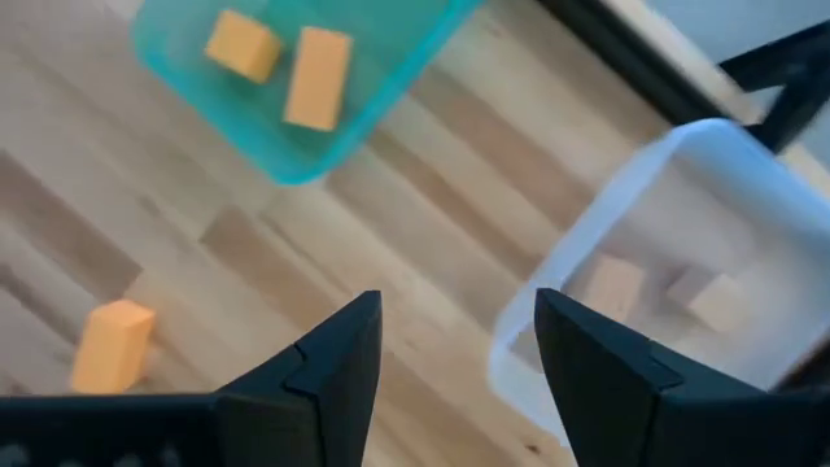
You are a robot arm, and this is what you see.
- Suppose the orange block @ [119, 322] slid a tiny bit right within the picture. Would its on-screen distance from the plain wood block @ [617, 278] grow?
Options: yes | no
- no
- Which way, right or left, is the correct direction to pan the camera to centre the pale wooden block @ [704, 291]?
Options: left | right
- right
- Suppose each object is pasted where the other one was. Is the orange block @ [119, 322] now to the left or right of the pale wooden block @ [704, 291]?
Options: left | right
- right
